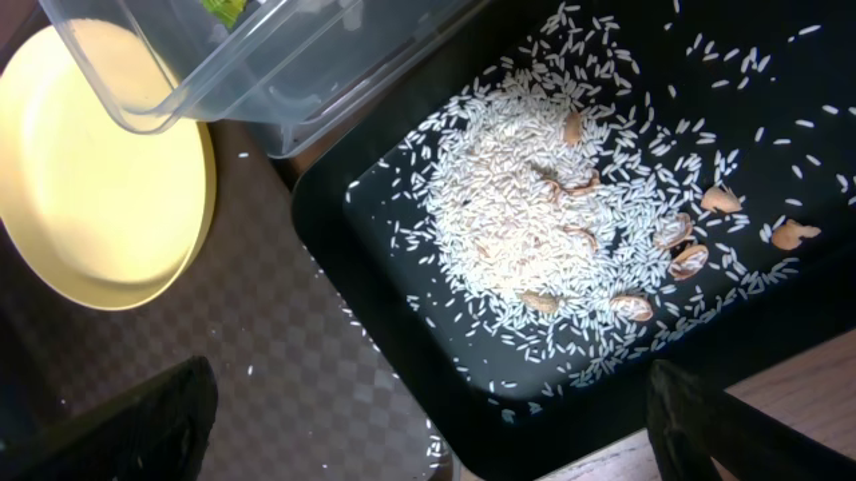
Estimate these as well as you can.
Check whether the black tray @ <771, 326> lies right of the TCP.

Yep

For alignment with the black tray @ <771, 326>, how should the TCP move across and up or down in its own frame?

Right 150 millimeters, down 41 millimeters

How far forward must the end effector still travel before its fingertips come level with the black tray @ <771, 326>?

83 millimeters

